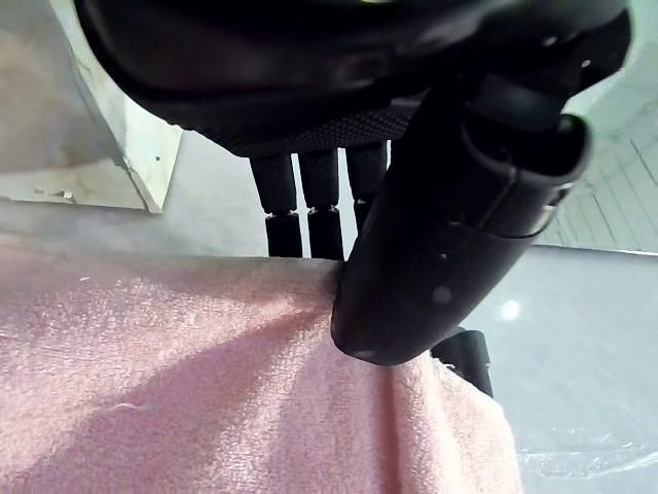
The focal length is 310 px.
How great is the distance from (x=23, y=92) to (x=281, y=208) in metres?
0.165

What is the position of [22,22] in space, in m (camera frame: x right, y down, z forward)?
(-0.136, -0.101, 0.125)

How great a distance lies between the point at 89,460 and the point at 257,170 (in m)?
0.099

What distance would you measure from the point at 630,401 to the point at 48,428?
0.362 metres

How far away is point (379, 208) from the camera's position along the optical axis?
6.1 cm

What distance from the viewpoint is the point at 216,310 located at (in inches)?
3.78

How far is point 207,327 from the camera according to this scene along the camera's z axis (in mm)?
95

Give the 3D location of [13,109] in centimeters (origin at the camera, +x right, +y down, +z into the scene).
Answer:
(-17.9, -8.2, 16.4)

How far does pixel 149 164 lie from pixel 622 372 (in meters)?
0.414

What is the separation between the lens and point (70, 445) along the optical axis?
0.091 m

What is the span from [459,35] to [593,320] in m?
0.331

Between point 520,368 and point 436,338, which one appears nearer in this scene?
point 436,338

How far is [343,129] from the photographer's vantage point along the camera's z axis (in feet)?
0.229

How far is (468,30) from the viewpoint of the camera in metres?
0.041

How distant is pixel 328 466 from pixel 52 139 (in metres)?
0.233

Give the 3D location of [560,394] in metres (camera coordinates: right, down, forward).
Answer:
(0.168, 0.104, 0.241)

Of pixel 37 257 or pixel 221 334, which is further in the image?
pixel 37 257

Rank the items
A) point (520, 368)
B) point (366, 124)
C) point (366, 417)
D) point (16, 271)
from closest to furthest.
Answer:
point (366, 124) < point (366, 417) < point (16, 271) < point (520, 368)

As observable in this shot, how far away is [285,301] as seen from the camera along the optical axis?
0.321 feet

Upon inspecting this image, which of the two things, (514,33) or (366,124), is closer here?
(514,33)

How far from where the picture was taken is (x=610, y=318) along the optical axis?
286 mm

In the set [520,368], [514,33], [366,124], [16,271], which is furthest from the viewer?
[520,368]

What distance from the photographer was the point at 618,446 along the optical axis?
229 mm
